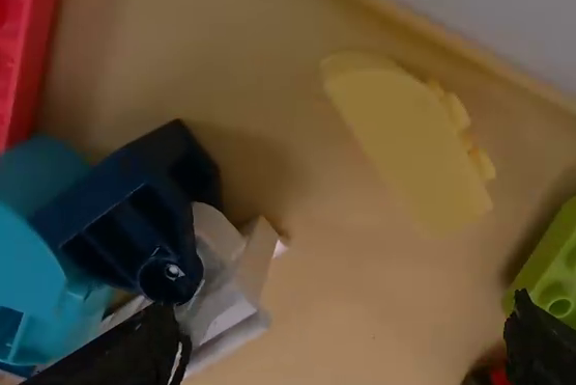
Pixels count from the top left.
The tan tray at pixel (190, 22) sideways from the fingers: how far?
4.0 cm left
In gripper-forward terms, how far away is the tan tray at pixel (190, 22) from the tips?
4.5 cm
